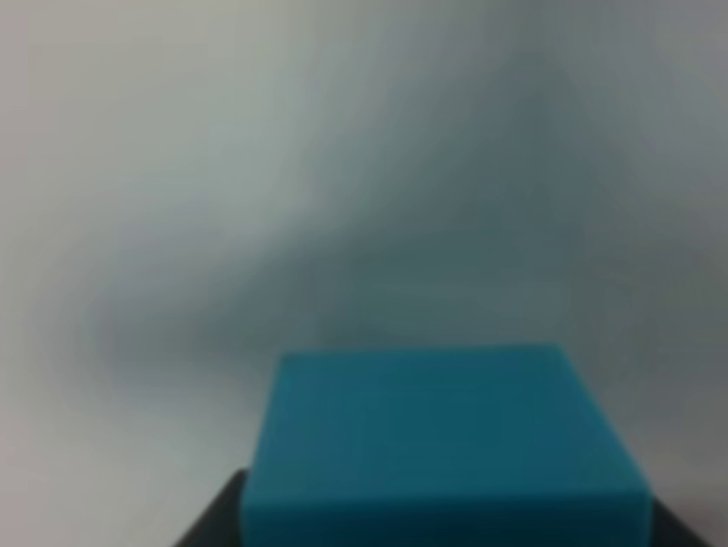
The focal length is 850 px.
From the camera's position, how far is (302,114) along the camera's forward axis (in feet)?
0.514

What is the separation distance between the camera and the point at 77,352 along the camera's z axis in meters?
0.167

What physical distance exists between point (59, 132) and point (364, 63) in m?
0.057

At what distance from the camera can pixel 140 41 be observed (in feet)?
0.513

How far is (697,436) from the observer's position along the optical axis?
0.160m

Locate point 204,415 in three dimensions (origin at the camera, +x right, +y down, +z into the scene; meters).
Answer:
(-0.031, 0.028, 0.168)

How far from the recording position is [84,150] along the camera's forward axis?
16.0 cm

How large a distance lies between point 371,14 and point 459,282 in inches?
2.00

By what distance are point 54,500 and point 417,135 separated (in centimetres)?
10.2

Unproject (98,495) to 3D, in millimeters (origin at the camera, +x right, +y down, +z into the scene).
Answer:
(-53, 44, 172)

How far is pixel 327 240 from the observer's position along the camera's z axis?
0.160 meters

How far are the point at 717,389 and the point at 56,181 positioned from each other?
12.9 cm

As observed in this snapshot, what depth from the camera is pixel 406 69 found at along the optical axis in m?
0.153

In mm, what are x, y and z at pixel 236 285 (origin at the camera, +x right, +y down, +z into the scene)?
(-24, 2, 163)

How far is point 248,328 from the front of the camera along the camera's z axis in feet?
0.540

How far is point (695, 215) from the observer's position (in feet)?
0.503

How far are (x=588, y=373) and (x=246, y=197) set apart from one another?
7.2cm

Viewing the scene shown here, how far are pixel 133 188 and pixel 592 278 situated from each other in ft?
0.284
